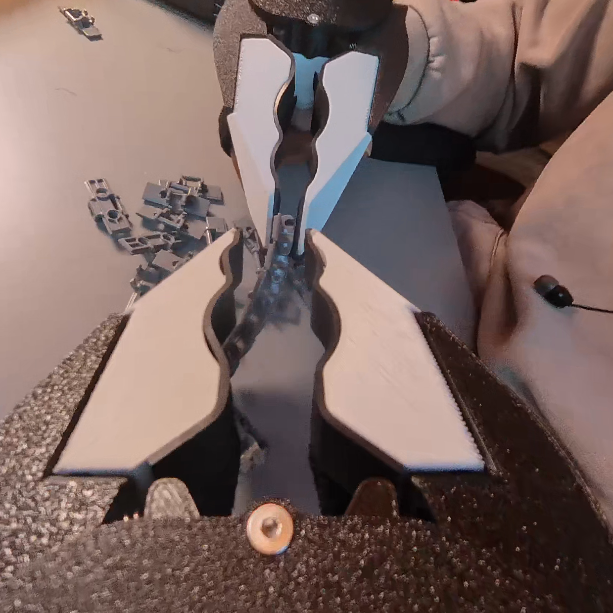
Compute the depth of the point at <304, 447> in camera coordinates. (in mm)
194 millimeters
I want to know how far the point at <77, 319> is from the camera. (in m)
0.178 meters
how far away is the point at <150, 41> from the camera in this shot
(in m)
0.298 meters
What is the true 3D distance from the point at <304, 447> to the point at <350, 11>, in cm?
20.6 centimeters
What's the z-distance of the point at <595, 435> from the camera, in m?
0.204 meters
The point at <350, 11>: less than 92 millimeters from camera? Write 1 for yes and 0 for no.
0
